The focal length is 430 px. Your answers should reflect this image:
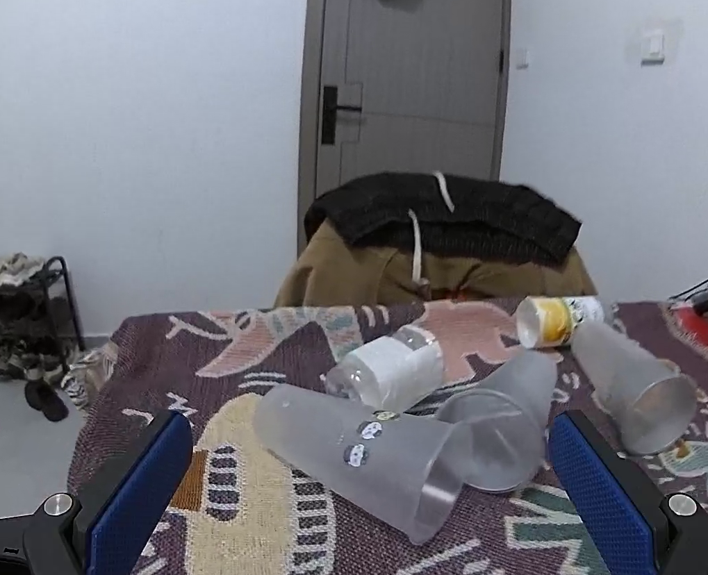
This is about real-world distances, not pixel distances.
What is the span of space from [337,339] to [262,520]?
251 millimetres

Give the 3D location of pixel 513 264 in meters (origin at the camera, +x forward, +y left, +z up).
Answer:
(0.725, -0.283, 0.041)

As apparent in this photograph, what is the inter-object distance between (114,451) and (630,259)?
1337mm

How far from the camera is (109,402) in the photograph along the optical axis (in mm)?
329

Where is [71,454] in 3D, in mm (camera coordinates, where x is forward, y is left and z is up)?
(1151, 975, -570)

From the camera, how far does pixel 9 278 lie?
1283mm

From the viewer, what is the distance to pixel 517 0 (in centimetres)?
147.1

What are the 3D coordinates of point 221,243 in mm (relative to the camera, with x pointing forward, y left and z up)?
(1700, 544, 181)

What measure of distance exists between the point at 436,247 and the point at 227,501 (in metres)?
0.570

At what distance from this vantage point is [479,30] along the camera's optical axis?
5.144 ft

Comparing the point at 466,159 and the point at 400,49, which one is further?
the point at 466,159

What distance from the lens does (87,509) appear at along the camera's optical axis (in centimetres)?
6.3

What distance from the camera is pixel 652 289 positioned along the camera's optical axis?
1021 mm

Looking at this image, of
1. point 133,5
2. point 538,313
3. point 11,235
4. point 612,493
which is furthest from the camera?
point 11,235

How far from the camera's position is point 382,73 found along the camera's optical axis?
1569 millimetres

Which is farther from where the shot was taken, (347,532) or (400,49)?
(400,49)

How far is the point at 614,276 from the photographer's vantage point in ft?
3.867

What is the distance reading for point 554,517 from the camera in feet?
0.867

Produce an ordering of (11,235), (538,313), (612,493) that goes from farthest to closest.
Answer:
(11,235) → (538,313) → (612,493)

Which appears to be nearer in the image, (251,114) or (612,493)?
(612,493)

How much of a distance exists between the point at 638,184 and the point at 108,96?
1893mm

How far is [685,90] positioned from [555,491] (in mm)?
1127

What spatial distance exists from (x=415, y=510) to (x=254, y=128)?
62.50 inches
